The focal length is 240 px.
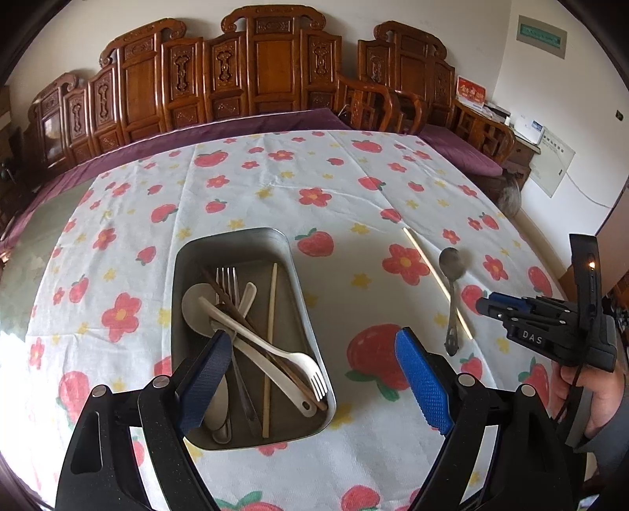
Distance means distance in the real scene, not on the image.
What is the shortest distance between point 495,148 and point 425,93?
543 millimetres

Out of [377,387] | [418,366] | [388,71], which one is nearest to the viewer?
[418,366]

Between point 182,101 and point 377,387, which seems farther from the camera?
point 182,101

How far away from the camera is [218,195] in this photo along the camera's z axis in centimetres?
38.3

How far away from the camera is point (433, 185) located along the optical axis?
0.466 metres

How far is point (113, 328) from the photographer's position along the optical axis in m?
0.219

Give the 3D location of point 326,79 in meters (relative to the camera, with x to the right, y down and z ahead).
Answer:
(0.063, -0.974, 0.980)

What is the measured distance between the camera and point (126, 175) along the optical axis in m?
0.439

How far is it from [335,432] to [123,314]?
0.282m

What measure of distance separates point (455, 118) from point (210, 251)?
1.692 metres

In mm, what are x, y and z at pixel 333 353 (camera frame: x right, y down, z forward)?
(19, 88, 234)

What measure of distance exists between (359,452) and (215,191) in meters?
0.435

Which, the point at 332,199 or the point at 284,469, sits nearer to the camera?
the point at 284,469

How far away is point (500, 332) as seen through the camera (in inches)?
9.92

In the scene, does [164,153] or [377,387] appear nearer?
[377,387]

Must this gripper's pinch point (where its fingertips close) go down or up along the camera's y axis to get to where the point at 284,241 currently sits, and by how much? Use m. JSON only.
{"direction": "up", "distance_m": 0.062}

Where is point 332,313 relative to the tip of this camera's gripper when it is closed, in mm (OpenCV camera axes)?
(21, 16, 132)

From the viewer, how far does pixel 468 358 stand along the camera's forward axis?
23.1cm

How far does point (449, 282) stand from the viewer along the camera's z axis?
0.299 m

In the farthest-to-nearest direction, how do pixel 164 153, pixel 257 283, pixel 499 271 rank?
1. pixel 164 153
2. pixel 499 271
3. pixel 257 283

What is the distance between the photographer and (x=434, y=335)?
0.251m

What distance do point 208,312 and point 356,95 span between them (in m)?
1.054

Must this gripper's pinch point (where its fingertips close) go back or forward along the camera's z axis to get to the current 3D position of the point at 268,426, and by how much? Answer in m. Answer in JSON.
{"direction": "forward", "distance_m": 0.051}

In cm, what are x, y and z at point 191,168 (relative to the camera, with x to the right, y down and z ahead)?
(-26.5, -21.3, 44.4)

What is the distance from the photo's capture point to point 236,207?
365 millimetres

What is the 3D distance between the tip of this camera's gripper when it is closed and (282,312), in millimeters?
132

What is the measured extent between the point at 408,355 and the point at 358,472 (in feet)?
0.515
